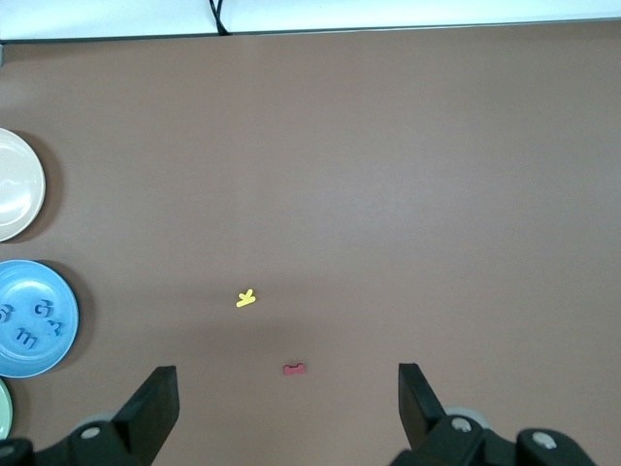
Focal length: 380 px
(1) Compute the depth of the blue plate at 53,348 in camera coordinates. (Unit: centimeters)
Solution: Estimated at 63.8 centimeters.
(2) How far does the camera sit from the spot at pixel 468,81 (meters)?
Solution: Roughly 0.633 meters.
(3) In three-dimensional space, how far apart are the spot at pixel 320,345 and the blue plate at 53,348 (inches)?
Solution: Straight line: 18.0 inches.
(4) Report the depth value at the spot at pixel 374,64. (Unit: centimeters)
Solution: 63.7 centimeters, roughly.
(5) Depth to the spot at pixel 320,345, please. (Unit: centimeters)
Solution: Its depth is about 63.9 centimeters.
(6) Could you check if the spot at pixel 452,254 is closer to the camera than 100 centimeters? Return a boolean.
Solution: True
